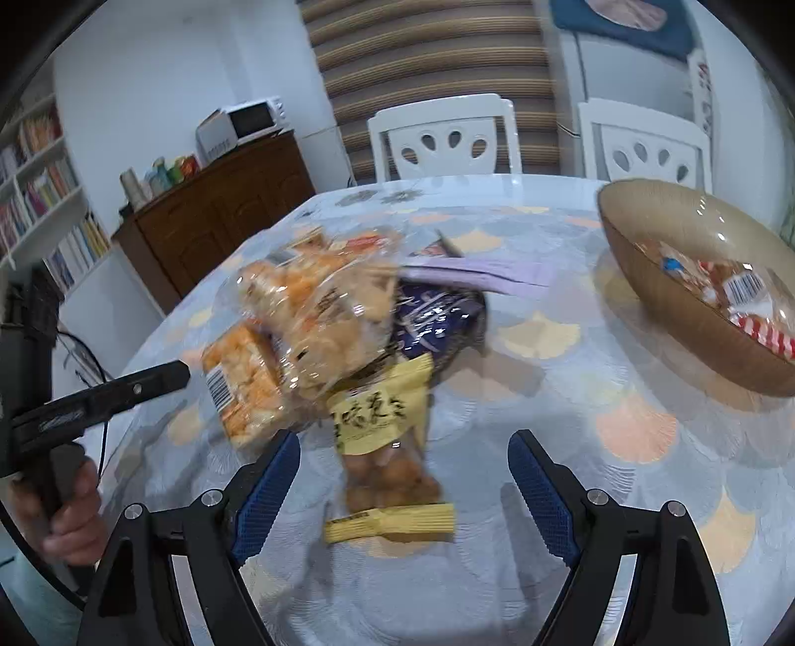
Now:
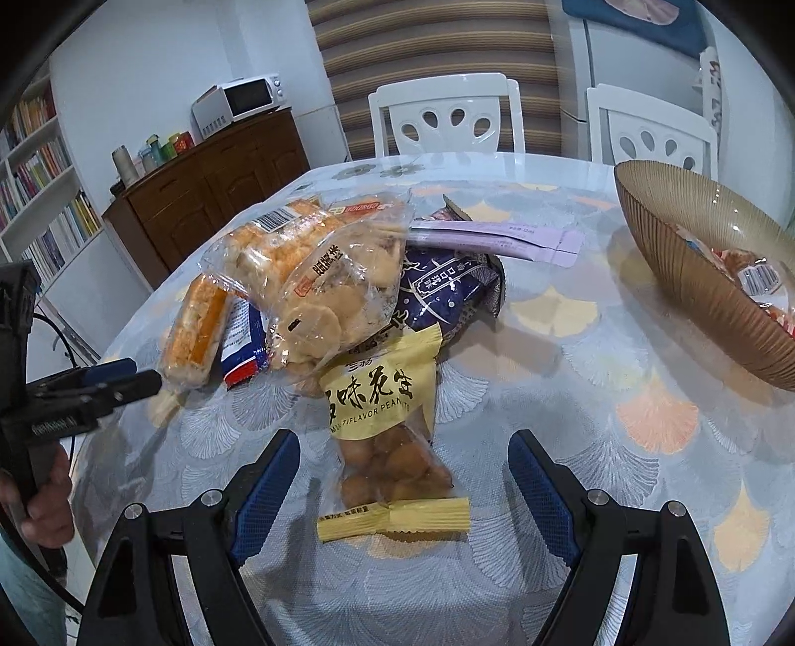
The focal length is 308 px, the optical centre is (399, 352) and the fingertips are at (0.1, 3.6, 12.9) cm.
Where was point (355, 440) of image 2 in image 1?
[356, 455]
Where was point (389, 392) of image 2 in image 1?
[385, 414]
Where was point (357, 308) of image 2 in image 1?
[355, 340]
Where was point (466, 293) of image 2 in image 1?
[454, 325]
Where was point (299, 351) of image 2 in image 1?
[306, 377]
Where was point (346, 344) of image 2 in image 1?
[347, 371]
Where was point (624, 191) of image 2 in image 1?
[604, 217]
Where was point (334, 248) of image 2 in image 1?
[334, 289]
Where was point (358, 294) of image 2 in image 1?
[356, 328]
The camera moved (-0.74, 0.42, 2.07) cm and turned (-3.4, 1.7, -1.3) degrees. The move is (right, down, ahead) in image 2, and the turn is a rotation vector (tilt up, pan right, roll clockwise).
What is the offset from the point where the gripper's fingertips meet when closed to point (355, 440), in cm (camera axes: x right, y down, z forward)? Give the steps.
Same point in image 1: (356, 455)
Lens distortion: small
With the camera's turn undone = (356, 455) rotated by (3.4, -1.7, 1.3) degrees = (345, 434)
Disparity in x = 345 - 355 = -10 px
Pixels from centre = 345 - 399 = -54 px
Depth = (focal length × move right - pixels from centre × move ahead) / disparity = (308 × (-0.74) - (-54) × 2.07) / (-10) = (-227.92 - (-111.78)) / (-10) = -116.14 / (-10) = 11.6 cm
Right of the camera = (x - centre x) × depth / focal length = (355 - 399) × 11.6 / 308 = -1.7 cm
Down from the camera = (y - centre y) × depth / focal length = (440 - 352) × 11.6 / 308 = 3.3 cm
From the fingertips = (right, down, depth) - fingertips = (-1.7, 3.3, 11.6) - (0.1, 3.6, 12.9) = (-1.8, -0.3, -1.3) cm
Would closing now pinch that exact spot? yes
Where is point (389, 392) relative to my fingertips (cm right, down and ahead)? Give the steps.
Same point in image 1: (385, 414)
Lens distortion: small
With the camera's turn undone = (385, 414) rotated by (3.4, -1.7, 1.3) degrees = (375, 395)
Disparity in x = 375 - 389 = -14 px
Pixels from centre = 375 - 399 = -24 px
Depth = (focal length × move right - pixels from centre × move ahead) / disparity = (308 × (-0.74) - (-24) × 2.07) / (-14) = (-227.92 - (-49.68)) / (-14) = -178.24 / (-14) = 12.7 cm
Right of the camera = (x - centre x) × depth / focal length = (389 - 399) × 12.7 / 308 = -0.4 cm
Down from the camera = (y - centre y) × depth / focal length = (392 - 352) × 12.7 / 308 = 1.6 cm
From the fingertips = (right, down, depth) - fingertips = (-0.4, 1.6, 12.7) - (0.1, 3.6, 12.9) = (-0.5, -2.0, -0.2) cm
Would closing now pinch that exact spot? no
